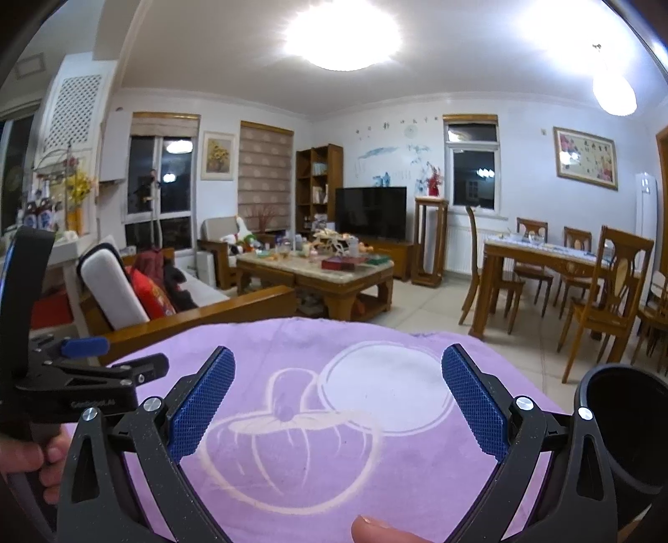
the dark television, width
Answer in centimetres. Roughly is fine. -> around 70 cm
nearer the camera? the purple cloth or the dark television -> the purple cloth
